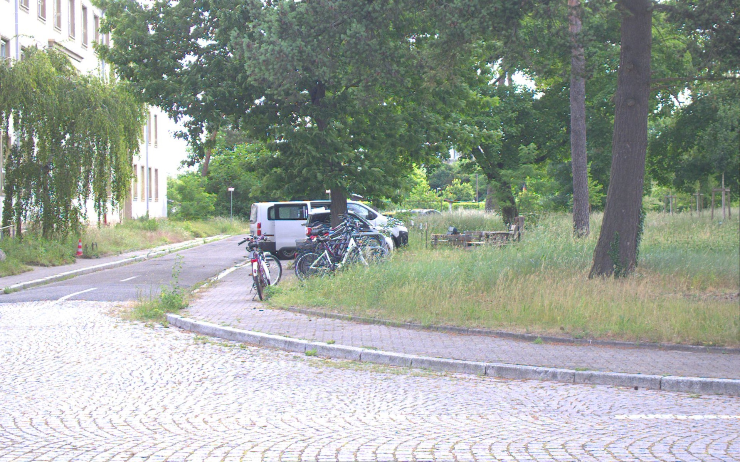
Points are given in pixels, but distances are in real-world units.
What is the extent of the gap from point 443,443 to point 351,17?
925 cm

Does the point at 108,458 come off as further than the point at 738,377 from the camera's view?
No

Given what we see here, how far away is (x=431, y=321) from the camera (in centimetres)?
1586

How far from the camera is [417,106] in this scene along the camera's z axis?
36.6 metres

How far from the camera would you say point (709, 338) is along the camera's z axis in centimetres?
1324

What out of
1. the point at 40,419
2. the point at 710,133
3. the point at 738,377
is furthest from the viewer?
the point at 710,133

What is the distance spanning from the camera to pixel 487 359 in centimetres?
1314

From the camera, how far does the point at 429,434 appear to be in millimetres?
8684

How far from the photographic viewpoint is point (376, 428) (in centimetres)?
906

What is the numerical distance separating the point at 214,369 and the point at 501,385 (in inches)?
111

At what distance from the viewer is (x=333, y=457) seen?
7931mm

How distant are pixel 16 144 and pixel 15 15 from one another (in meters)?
4.59

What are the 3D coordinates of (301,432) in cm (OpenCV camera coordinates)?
(-44, 137, 885)

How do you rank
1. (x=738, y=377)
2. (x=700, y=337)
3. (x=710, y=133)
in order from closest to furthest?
(x=738, y=377) → (x=700, y=337) → (x=710, y=133)

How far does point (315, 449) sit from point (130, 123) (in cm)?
3582

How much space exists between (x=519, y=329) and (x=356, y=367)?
2608mm

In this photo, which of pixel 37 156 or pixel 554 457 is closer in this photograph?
pixel 554 457

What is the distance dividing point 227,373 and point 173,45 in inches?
843

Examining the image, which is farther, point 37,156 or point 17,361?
point 37,156

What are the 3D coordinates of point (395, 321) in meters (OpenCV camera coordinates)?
(0.35, 1.16, 16.26)

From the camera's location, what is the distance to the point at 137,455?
8.10 m

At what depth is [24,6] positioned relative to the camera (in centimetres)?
4822

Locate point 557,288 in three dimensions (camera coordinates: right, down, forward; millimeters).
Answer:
(2669, 869, 18606)
